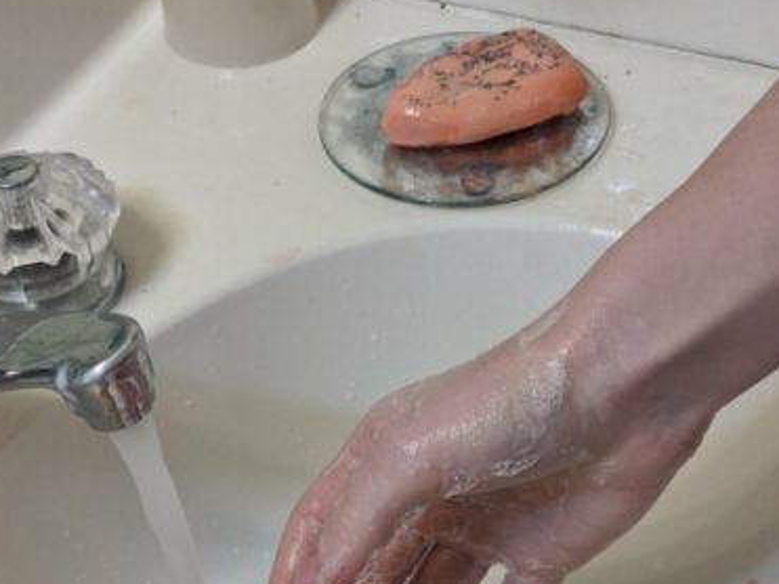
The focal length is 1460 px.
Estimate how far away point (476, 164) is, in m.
0.575
